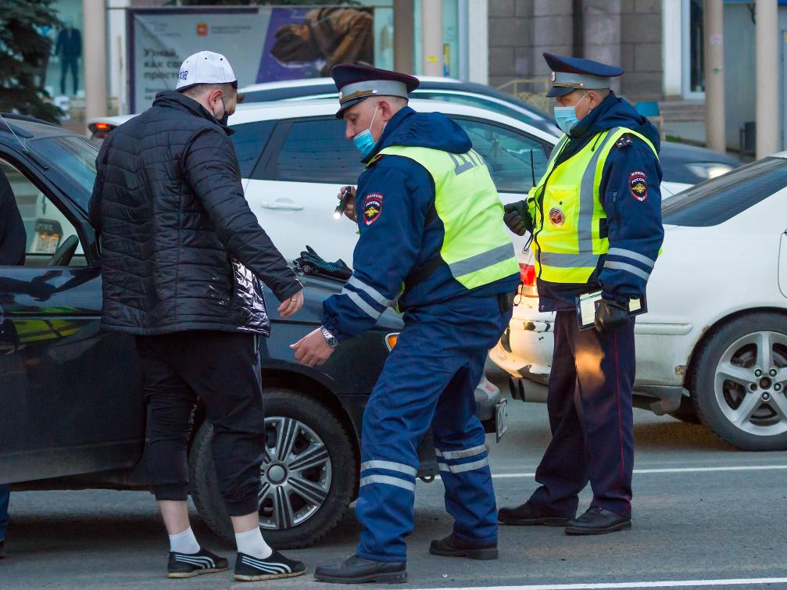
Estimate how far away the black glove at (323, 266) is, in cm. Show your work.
Edge pixels: (298, 257), (348, 278)
Physical size ≈ 22.2 cm
Size in the image = √((348 - 298)² + (278 - 257)²) = 54 px
Focal length ≈ 2780 px
Depth = focal length · physical size / size in the image = 2780 · 22.2 / 54 = 1142.9 cm
